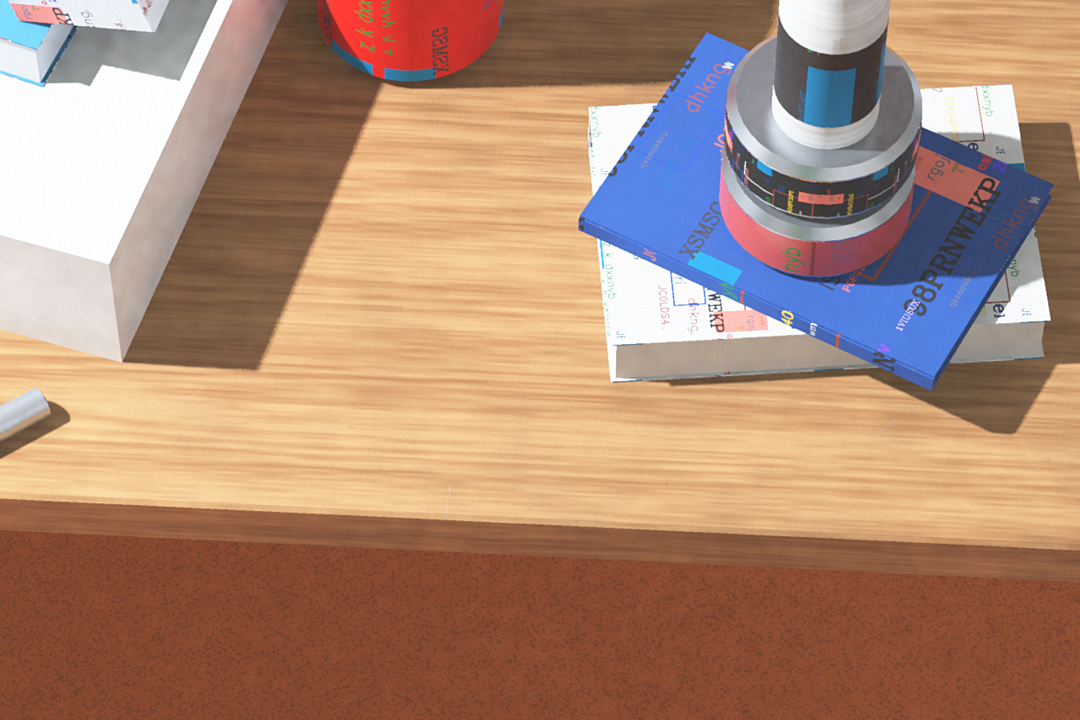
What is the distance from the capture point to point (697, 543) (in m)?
1.932

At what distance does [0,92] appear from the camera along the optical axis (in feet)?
6.736

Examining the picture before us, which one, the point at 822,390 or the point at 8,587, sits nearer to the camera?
the point at 822,390

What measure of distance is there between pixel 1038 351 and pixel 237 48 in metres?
0.388

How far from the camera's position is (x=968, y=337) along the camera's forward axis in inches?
77.12

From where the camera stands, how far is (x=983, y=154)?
1989mm

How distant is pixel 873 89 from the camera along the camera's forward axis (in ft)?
6.177

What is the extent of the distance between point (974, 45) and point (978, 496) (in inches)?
9.87

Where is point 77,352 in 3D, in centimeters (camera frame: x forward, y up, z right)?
(197.4, 0.3, -20.6)

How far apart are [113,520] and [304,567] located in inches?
27.70

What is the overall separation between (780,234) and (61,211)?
334 millimetres

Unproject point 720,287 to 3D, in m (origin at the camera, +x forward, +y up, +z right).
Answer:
(1.952, 0.032, 0.079)

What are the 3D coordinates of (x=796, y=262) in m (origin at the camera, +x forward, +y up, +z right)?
(1.938, 0.043, 0.112)

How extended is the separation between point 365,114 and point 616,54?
0.121 meters

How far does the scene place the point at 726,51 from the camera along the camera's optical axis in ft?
6.633

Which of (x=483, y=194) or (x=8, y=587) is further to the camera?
(x=8, y=587)

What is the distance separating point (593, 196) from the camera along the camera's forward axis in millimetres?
1975

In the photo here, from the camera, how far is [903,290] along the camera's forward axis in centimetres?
194.6

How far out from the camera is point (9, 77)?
205.8cm

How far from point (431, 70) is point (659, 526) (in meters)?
0.261
